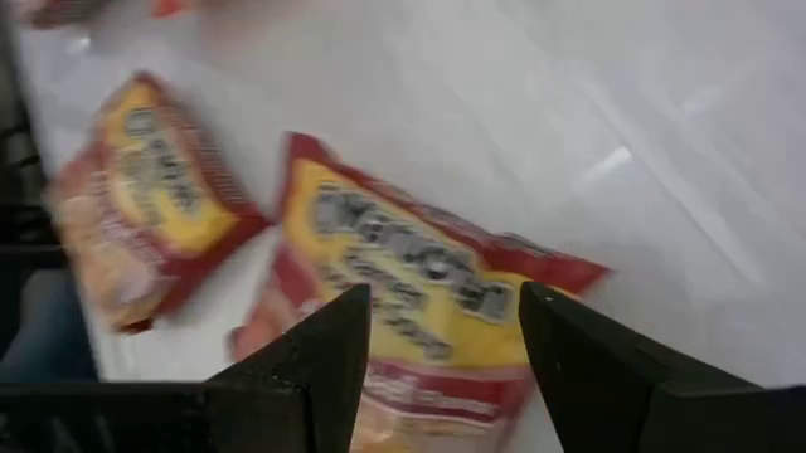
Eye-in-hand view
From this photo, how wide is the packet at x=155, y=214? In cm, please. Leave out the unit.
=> 11.1
